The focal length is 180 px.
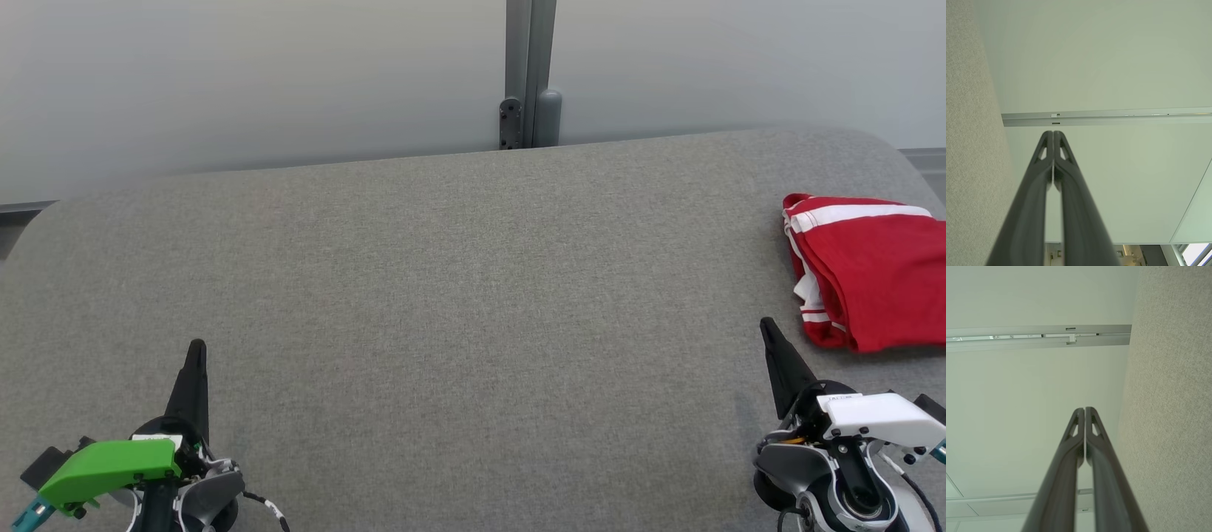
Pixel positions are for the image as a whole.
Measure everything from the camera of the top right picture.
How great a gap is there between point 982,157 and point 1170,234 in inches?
52.29

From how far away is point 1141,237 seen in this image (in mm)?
1240

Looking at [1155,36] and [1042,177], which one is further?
[1155,36]

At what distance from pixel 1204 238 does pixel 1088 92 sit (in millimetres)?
1210

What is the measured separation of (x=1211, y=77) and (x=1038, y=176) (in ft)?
2.673

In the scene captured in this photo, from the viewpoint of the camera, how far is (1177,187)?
99.0cm

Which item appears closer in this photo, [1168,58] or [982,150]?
[982,150]

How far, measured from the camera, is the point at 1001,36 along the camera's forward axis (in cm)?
56.2

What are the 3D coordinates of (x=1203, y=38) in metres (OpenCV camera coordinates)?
(0.396, -0.303, 0.624)

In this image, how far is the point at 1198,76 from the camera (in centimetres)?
69.1

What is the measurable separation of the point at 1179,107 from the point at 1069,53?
0.474 meters

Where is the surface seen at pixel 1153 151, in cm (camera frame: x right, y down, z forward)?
(32.7, 8.3, 86.5)

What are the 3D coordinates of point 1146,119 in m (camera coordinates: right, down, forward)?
(0.266, -0.054, 0.772)

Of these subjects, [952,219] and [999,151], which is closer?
[952,219]

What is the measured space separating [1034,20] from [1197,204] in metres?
1.165

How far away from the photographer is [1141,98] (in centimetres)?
73.2

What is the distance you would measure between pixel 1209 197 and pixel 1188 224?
229 mm

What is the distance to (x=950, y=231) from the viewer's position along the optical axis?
19.9 cm

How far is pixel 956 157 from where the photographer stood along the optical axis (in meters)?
0.210

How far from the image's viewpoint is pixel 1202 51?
64.7cm

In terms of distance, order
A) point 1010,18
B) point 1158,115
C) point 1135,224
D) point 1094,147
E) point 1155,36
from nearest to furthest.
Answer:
point 1010,18 → point 1155,36 → point 1158,115 → point 1094,147 → point 1135,224

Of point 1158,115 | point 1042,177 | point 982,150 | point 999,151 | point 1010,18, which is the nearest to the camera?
point 1042,177

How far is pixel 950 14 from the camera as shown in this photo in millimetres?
199
